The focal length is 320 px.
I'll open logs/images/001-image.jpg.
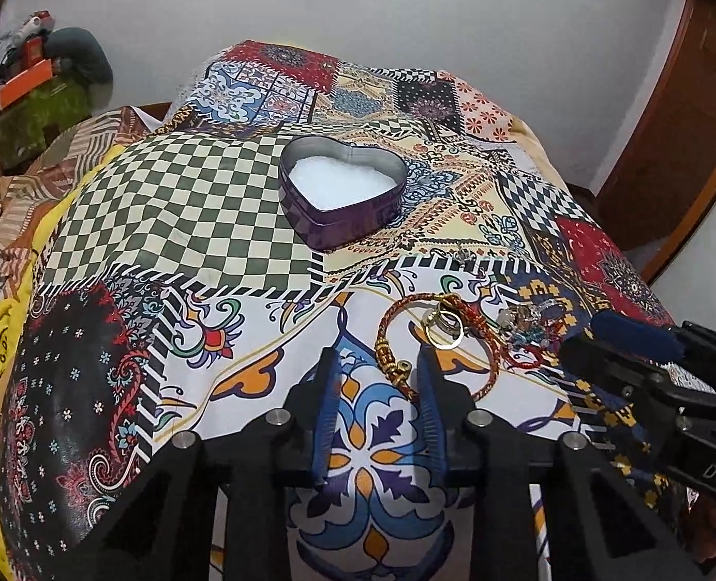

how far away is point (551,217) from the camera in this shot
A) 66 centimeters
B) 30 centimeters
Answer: B
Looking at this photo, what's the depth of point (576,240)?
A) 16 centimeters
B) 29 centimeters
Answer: B
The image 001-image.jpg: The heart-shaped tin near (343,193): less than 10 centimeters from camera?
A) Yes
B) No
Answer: B
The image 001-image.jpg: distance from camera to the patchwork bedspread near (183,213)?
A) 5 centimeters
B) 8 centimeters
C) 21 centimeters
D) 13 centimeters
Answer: C
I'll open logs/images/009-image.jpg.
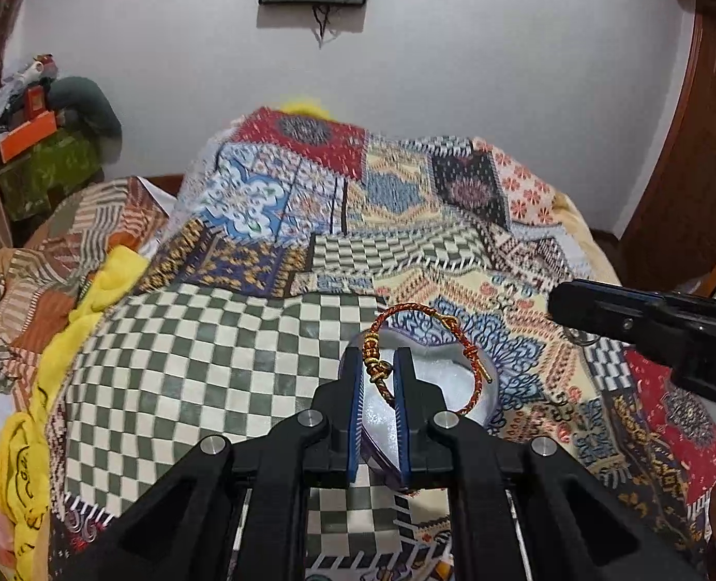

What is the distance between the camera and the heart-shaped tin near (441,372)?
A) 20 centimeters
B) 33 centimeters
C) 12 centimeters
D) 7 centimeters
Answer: A
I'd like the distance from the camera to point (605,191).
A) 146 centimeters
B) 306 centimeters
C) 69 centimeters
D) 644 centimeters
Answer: A
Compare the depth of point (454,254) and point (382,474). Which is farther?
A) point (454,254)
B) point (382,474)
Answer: A
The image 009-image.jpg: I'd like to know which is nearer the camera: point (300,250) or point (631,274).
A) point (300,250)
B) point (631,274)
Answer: A
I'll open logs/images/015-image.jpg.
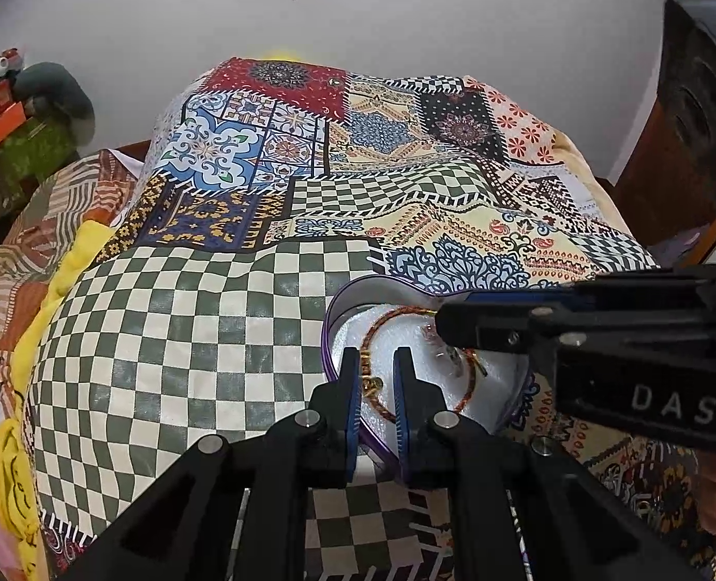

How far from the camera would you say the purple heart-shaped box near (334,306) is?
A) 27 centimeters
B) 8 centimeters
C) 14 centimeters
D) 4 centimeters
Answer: C
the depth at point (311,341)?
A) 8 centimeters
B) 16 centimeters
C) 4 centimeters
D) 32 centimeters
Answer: B
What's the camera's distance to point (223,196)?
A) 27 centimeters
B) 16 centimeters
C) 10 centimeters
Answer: A
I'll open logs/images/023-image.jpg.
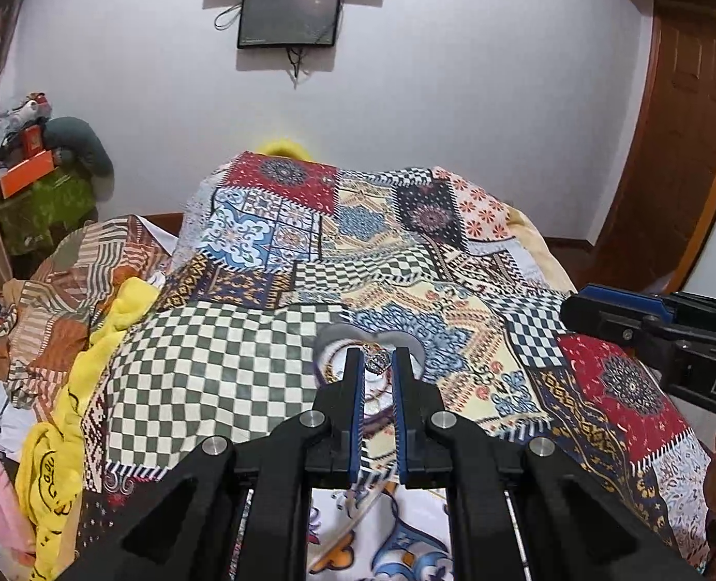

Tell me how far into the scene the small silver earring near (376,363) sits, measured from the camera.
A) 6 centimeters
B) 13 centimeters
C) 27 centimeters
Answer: C
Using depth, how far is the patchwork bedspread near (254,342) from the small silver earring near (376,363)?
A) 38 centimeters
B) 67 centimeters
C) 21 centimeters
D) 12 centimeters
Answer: D
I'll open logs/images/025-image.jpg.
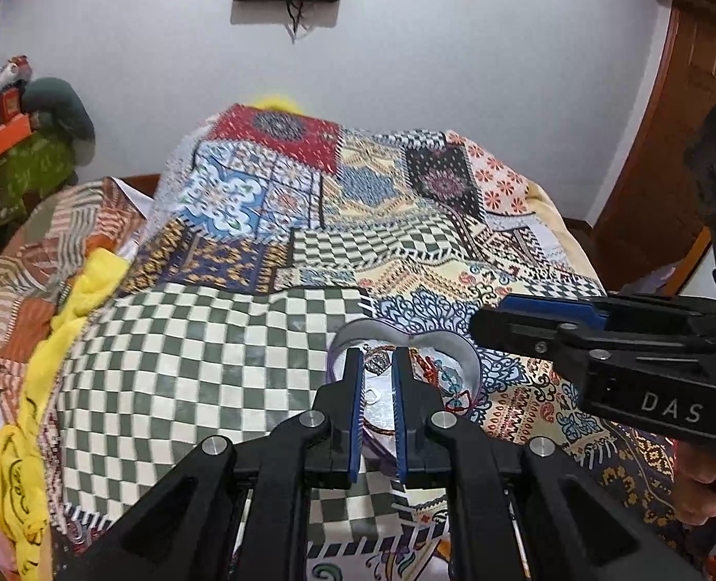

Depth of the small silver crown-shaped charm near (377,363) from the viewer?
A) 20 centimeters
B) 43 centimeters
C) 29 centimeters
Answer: A
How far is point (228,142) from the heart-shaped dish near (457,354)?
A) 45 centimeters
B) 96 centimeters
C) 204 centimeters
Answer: A
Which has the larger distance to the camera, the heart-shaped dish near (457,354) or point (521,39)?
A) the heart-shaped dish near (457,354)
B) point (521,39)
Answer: B
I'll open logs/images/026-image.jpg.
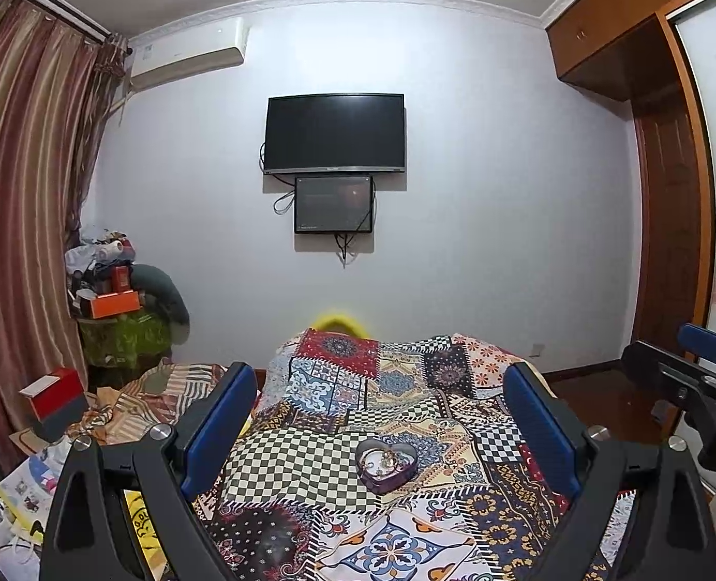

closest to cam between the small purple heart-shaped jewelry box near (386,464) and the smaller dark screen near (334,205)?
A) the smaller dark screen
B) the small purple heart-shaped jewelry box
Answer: B
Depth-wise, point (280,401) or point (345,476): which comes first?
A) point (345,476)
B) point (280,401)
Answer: A
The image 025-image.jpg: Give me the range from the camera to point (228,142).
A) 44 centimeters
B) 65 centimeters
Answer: A
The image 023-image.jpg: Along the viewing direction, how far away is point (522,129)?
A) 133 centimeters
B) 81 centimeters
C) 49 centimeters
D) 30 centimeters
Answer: A
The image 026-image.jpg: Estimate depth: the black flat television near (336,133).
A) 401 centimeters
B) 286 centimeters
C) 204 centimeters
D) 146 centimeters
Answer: D
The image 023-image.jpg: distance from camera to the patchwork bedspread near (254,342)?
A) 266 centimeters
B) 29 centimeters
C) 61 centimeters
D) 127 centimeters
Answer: B
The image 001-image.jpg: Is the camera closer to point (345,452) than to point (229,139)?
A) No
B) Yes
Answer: B
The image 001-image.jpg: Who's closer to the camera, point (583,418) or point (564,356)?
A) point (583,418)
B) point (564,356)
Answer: A
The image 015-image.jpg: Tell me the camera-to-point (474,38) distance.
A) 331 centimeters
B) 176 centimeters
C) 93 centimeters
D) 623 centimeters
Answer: C
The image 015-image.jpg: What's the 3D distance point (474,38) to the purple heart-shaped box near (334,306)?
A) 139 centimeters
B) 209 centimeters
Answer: A
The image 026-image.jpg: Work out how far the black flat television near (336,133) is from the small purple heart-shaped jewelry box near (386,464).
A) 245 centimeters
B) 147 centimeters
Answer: B
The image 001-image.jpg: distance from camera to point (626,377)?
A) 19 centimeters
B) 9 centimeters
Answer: B
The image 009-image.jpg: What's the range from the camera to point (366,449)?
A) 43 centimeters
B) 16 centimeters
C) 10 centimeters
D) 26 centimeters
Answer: B
